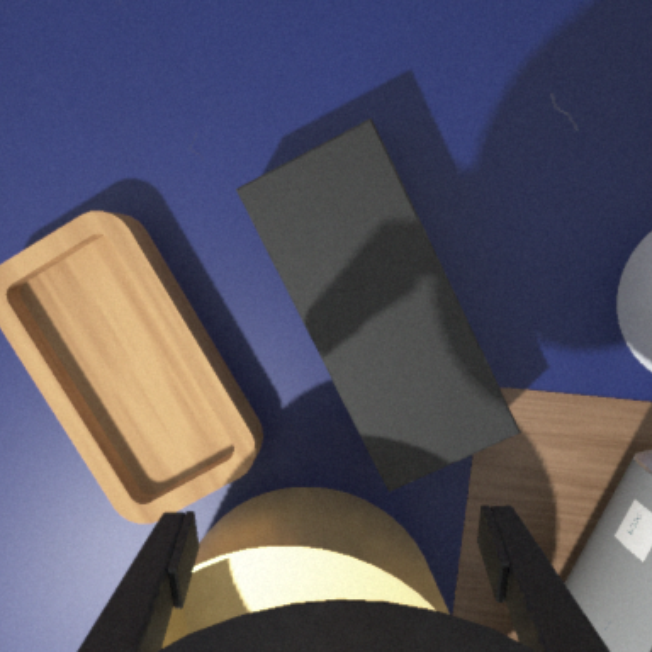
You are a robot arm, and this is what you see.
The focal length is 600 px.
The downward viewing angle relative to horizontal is 81°.
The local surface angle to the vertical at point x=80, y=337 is 90°.
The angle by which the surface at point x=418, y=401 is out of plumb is 90°.
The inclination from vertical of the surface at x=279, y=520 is 7°.
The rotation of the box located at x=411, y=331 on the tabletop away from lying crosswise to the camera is 63°.
